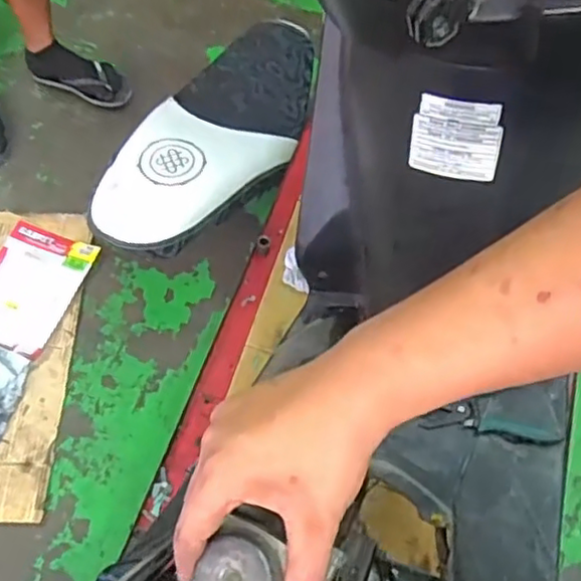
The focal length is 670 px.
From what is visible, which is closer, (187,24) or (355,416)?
(355,416)

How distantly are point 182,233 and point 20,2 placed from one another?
2.391 ft

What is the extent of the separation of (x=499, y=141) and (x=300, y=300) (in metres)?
0.611

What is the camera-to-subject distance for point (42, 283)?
1.326 m

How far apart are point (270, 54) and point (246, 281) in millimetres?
539

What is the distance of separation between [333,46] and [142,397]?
0.742m

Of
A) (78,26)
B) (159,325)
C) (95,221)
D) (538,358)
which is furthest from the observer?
(78,26)

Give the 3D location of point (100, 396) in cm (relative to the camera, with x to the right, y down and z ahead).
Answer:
(-35.1, 19.5, 121.7)

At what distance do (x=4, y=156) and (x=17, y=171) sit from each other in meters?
0.049

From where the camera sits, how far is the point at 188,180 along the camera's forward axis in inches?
45.20

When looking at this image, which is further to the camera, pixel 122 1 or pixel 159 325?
pixel 122 1

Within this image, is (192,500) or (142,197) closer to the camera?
(192,500)

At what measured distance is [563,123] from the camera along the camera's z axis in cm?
62.6

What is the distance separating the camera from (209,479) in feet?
1.184

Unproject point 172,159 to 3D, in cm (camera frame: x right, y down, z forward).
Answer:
(-20.8, -23.0, 116.2)

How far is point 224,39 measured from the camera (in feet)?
5.767

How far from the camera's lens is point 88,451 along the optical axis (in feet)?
3.820

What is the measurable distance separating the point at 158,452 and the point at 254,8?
1.283 metres

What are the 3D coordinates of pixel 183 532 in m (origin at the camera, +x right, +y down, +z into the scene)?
(-0.060, 0.135, 0.373)

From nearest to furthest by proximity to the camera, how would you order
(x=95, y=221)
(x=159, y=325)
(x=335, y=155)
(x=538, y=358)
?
1. (x=538, y=358)
2. (x=335, y=155)
3. (x=95, y=221)
4. (x=159, y=325)

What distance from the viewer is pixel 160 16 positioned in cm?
172.3

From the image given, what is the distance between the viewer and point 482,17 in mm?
489

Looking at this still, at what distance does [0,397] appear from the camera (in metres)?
1.187
